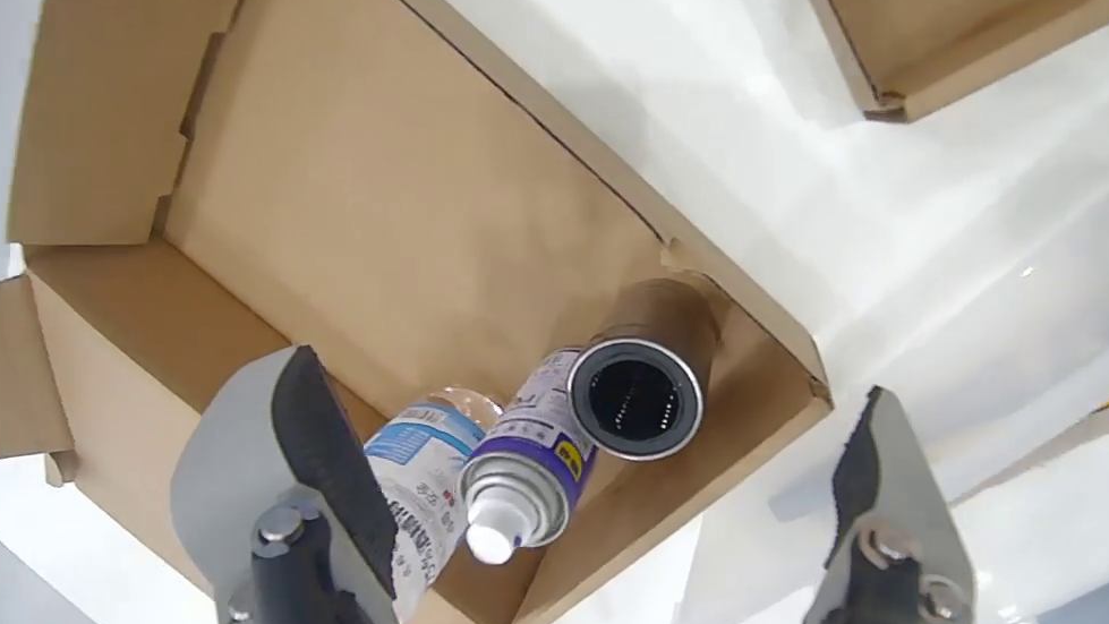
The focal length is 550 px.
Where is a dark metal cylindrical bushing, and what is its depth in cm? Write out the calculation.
Location: (640, 379)
Edge pixels: (582, 355), (708, 380)
Span in pixels = √((708 - 582)² + (380 - 355)²) = 128 px
True span ≈ 4.5 cm
Distance = focal length × true span / span in pixels = 550 × 4.5 / 128 = 19.3 cm
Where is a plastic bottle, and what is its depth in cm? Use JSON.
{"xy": [419, 454], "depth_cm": 24.1}
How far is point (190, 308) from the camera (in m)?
0.288
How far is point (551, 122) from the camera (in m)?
0.179
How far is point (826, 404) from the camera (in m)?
0.185
